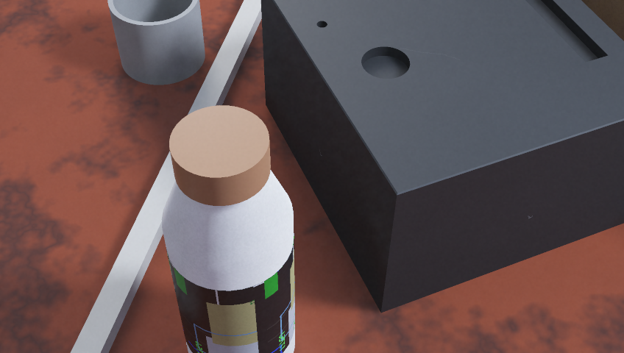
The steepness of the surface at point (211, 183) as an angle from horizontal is 90°.
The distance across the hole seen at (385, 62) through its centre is 2.0 centimeters.
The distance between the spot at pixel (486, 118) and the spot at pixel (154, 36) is 18.3 centimeters.
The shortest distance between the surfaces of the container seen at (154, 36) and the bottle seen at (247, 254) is 14.0 centimeters.
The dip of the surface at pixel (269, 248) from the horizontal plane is 69°.
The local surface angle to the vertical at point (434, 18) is 90°.
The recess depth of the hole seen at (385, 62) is 0.5 centimeters.
